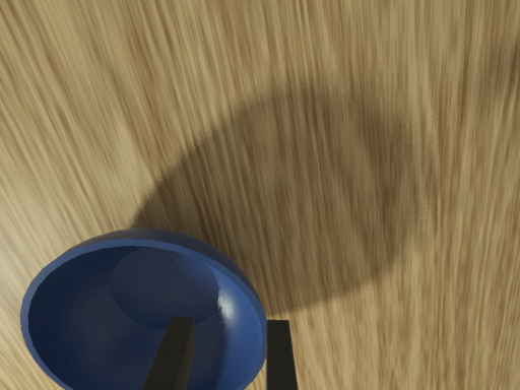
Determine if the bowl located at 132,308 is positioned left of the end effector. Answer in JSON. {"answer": true}
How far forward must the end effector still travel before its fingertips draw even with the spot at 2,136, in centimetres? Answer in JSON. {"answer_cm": 4.9}
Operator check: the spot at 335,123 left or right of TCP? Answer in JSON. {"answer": "right"}
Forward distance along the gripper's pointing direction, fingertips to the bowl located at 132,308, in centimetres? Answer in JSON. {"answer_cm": 4.9}
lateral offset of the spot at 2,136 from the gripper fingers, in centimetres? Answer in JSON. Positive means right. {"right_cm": -9.7}
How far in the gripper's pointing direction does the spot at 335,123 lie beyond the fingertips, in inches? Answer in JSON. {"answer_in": 2.2}
